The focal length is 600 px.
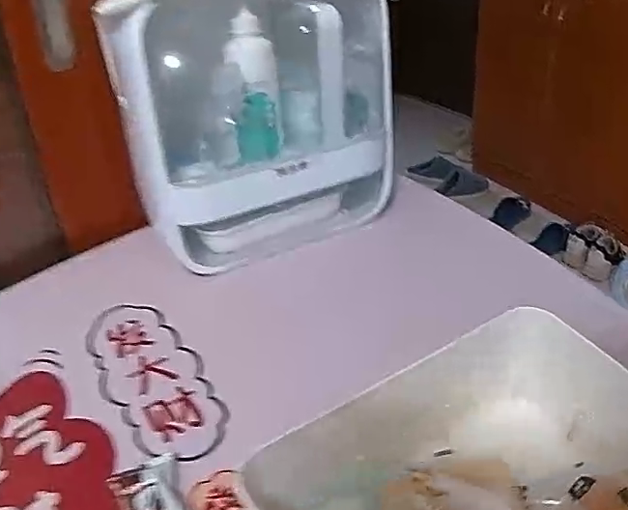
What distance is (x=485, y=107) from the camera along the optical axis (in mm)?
2231

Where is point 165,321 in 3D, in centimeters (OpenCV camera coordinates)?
(-14.3, 6.0, 56.1)

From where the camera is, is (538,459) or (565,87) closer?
(538,459)

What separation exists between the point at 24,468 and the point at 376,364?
30.8 cm

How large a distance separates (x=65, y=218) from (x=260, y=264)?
0.858 feet

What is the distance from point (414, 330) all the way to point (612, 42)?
5.288 ft

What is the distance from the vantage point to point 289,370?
1.616ft

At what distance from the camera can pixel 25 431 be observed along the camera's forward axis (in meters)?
0.455

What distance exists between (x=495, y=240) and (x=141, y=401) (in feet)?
1.330

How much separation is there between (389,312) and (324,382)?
10.6 centimetres

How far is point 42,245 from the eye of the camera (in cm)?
69.7

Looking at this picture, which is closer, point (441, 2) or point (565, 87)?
point (565, 87)

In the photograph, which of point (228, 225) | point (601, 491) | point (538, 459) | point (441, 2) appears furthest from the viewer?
point (441, 2)

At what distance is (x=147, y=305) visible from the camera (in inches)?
23.05

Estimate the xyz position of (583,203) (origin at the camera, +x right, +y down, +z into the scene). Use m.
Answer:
(0.950, -0.220, 1.983)

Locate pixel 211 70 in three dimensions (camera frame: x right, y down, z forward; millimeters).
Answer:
(-96, -176, 538)

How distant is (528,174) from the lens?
7.127ft

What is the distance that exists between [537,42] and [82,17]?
1.744 metres

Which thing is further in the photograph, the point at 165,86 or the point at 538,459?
the point at 165,86

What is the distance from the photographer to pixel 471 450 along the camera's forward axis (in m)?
0.401

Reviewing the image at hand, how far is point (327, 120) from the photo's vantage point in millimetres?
586

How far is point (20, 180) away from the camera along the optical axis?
2.124 feet

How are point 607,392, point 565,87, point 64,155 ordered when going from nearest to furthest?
point 607,392
point 64,155
point 565,87
